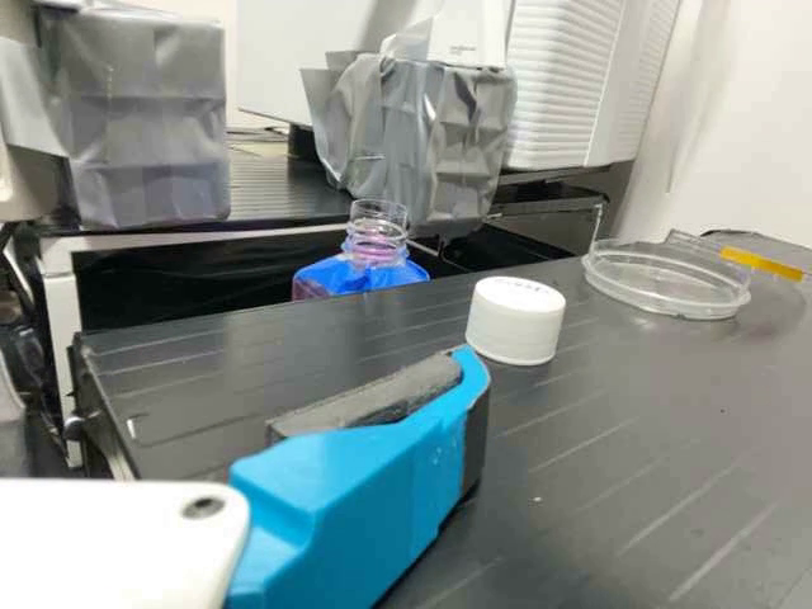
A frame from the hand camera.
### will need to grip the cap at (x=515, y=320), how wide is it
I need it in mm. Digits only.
39

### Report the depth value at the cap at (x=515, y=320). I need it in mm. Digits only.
223

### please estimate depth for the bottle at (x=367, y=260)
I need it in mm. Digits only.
309

